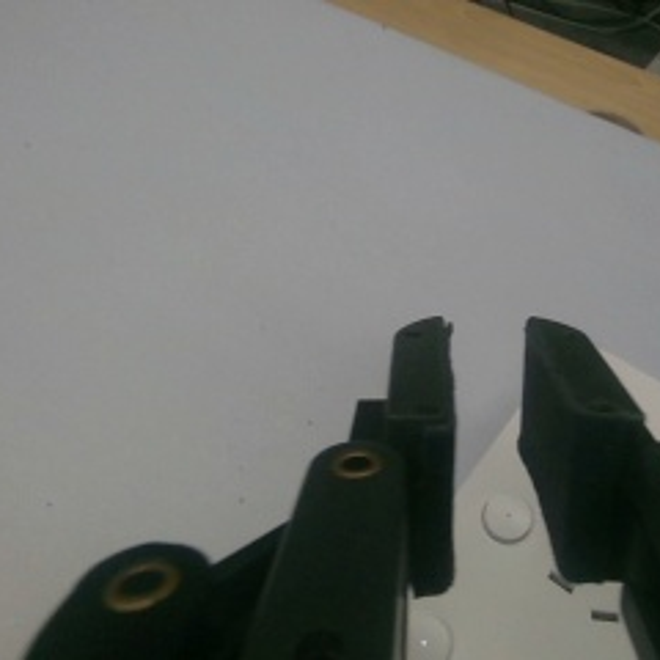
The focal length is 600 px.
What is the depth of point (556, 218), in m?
0.29
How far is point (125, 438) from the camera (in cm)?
21.7
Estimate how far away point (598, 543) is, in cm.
7.8
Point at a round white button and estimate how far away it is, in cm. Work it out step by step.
Position in the image: (507, 515)
Endpoints: (482, 519), (532, 519)
Size in the image = 532 - 482 = 50 px
True size ≈ 1.4 cm
Distance from the camera = focal length · true size / size in the image = 600 · 1.4 / 50 = 16.8 cm
